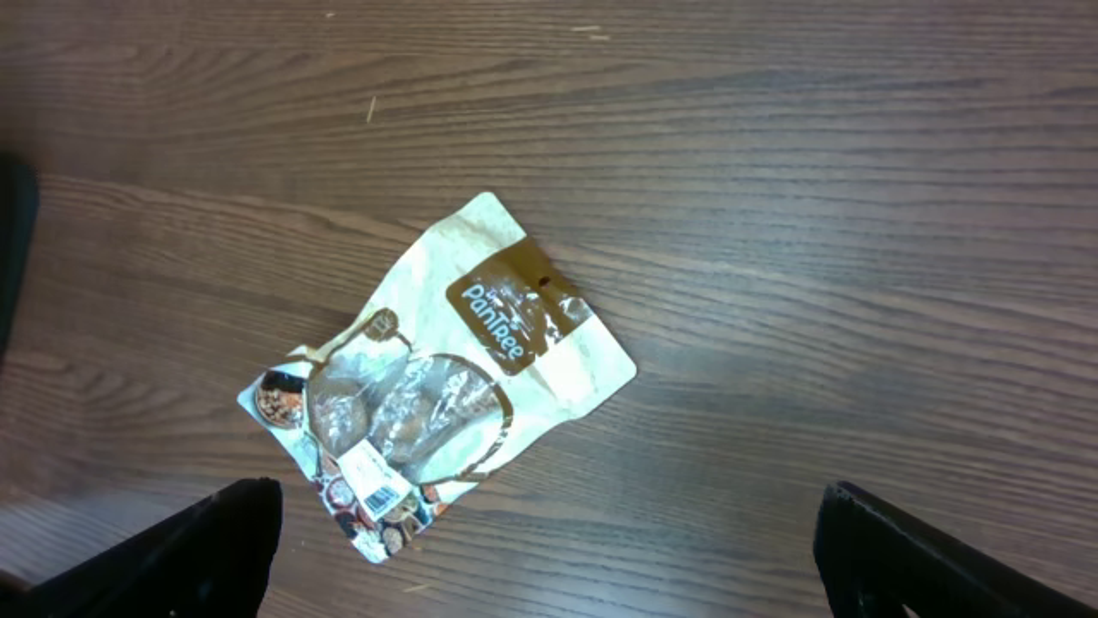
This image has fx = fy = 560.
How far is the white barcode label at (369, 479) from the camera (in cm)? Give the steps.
Real size ~ 4.9 cm
Edge pixels: (343, 454), (396, 506)
Apparent size = sqrt((396 - 343)**2 + (506 - 454)**2) = 74 px
Depth = focal length * real size / apparent size = 560 * 4.9 / 74 = 37.1 cm
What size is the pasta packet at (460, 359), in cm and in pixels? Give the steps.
Real size ~ 22.1 cm
Edge pixels: (310, 480), (561, 278)
Apparent size = sqrt((561 - 310)**2 + (480 - 278)**2) = 322 px
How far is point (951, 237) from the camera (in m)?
0.301
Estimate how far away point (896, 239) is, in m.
0.309
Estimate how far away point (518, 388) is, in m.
0.346
